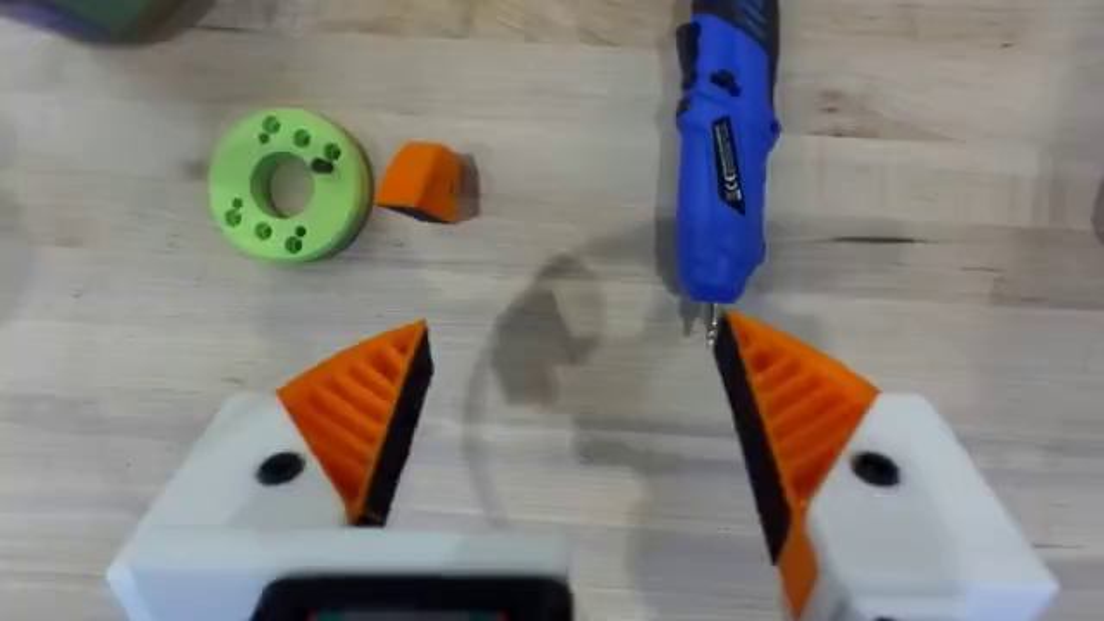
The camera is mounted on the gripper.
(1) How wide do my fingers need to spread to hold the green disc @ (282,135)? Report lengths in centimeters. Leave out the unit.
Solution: 9.1
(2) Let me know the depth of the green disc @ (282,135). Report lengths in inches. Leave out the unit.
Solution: 14.0
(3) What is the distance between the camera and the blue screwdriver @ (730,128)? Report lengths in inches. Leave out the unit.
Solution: 12.8
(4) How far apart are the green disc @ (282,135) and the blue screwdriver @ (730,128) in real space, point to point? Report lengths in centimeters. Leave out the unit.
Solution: 24.7
